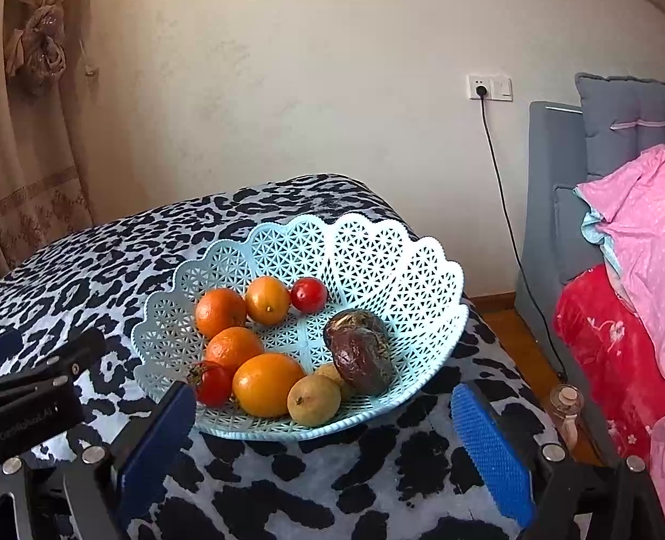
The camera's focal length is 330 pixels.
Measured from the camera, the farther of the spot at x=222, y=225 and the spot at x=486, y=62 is the spot at x=486, y=62.
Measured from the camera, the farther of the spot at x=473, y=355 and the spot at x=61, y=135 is the spot at x=61, y=135.
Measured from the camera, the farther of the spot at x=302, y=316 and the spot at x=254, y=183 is the spot at x=254, y=183.
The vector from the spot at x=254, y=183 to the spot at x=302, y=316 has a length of 91 centimetres.
